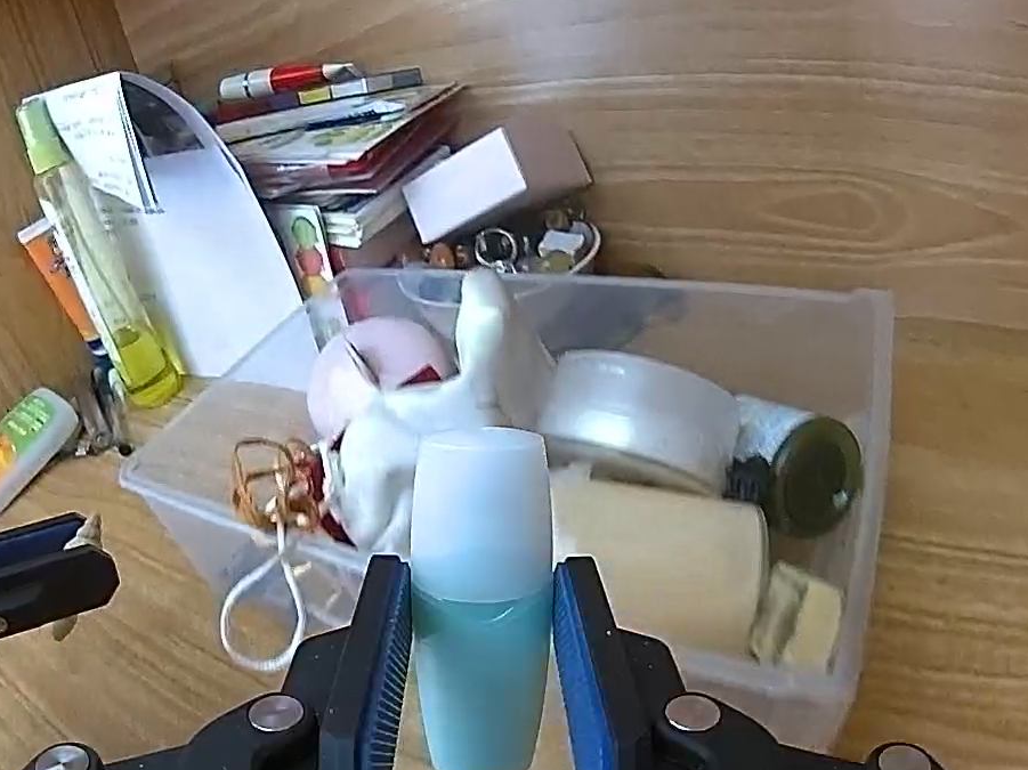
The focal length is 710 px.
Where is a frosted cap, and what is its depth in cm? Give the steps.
Pixel: (483, 479)
Edge pixels: (412, 515), (550, 515)
Apparent span = 550 − 412 = 138 px
Physical span ≈ 2.4 cm
Depth = focal length × physical span ÷ apparent span = 710 × 2.4 ÷ 138 = 12.3 cm
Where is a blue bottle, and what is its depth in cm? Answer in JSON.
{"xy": [483, 567], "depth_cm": 11.3}
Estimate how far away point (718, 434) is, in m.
0.201
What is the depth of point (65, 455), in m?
0.420
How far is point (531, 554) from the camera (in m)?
0.116
